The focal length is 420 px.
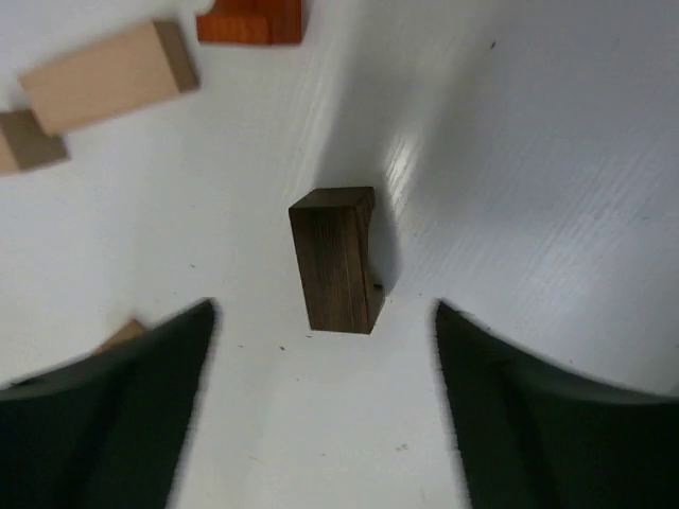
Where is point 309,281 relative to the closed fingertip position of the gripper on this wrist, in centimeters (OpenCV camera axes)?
(-0.7, -0.7, 3.0)

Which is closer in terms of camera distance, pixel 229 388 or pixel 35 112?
pixel 35 112

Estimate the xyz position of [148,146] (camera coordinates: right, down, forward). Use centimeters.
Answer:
(-10.0, -5.8, 21.6)

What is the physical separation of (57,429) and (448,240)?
159 millimetres

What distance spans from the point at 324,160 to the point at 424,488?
21.9cm

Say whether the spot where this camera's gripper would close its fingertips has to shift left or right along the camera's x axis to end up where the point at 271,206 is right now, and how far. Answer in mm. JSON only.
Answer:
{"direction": "left", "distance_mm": 28}

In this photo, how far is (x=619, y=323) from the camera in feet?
0.599

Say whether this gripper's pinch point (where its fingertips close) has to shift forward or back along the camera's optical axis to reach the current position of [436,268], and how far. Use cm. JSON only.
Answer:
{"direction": "forward", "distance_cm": 4.8}

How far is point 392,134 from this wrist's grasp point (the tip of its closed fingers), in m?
0.079

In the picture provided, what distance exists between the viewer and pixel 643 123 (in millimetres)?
147

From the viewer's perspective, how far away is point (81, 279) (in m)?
0.280

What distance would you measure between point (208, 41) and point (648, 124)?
0.163 m

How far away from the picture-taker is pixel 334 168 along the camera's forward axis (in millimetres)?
190

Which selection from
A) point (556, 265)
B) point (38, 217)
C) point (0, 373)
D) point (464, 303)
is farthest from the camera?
point (0, 373)

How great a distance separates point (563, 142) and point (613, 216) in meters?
0.037

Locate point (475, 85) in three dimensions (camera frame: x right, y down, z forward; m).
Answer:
(0.052, -0.066, 0.158)

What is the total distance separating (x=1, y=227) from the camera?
282 millimetres

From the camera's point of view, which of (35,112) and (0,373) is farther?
(0,373)

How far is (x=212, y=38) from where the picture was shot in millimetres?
152

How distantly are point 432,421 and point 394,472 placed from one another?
0.058 meters

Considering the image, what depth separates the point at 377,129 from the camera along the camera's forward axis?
0.177 m

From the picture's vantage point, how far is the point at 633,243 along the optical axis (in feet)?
0.544

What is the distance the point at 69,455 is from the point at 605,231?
0.188 metres

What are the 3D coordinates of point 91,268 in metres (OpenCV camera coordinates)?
(-0.163, 0.007, 0.272)

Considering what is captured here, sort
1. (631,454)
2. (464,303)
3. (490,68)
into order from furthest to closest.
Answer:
(464,303), (490,68), (631,454)

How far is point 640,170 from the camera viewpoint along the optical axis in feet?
0.506
